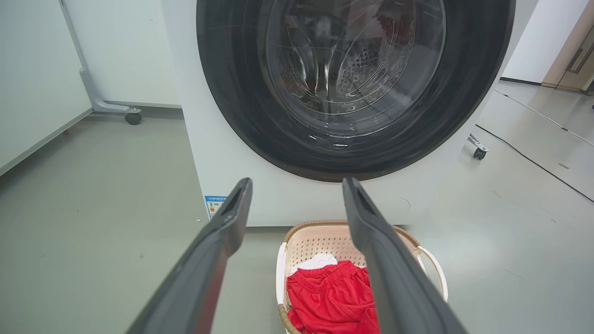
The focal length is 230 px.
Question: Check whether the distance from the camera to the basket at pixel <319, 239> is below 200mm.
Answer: nope

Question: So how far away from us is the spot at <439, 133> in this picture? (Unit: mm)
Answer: approximately 451mm

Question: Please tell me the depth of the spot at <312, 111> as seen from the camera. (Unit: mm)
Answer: approximately 468mm

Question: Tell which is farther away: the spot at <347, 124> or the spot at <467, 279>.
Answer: the spot at <467, 279>

